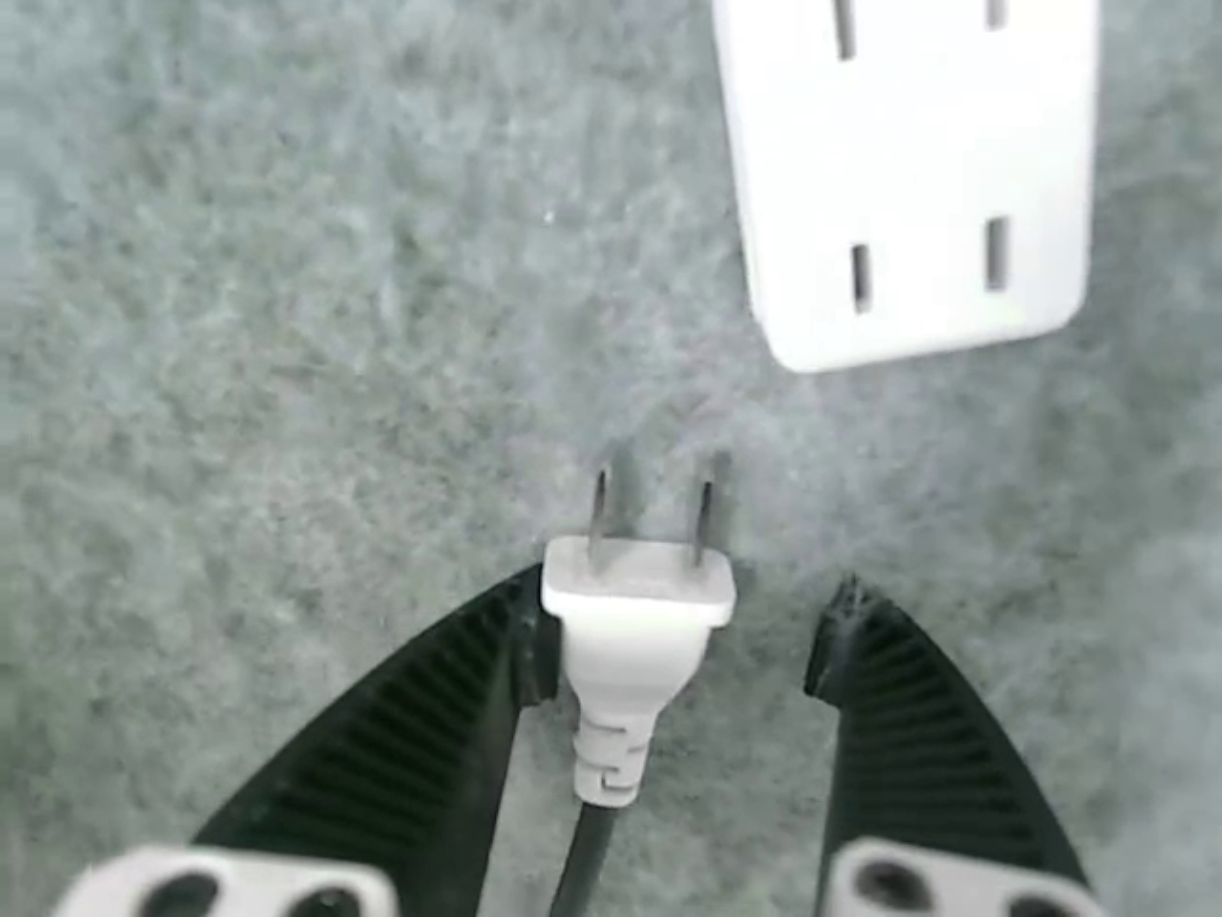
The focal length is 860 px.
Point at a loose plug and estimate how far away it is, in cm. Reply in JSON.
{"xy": [638, 591], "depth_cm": 10.7}
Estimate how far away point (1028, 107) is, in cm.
7.3
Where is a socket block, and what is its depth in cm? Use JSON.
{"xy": [915, 170], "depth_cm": 7.6}
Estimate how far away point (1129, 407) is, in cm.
10.5
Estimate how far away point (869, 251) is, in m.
0.079
